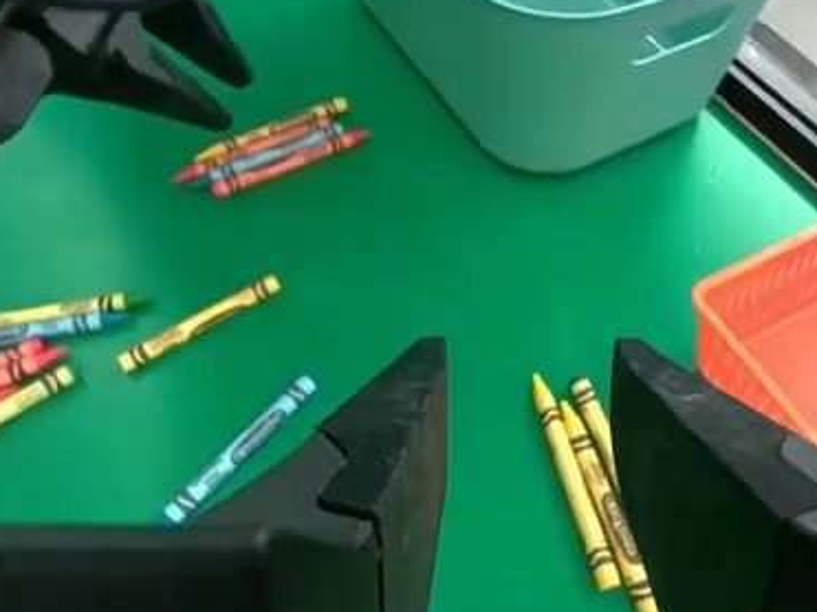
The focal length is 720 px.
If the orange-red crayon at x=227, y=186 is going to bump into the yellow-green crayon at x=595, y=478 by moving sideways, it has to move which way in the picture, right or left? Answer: Right.
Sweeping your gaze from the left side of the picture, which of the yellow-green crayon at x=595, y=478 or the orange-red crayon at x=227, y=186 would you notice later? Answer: The yellow-green crayon.
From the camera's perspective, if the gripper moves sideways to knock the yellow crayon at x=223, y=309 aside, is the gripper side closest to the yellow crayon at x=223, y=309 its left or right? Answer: Left.
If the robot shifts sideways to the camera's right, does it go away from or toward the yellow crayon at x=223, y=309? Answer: Away from.
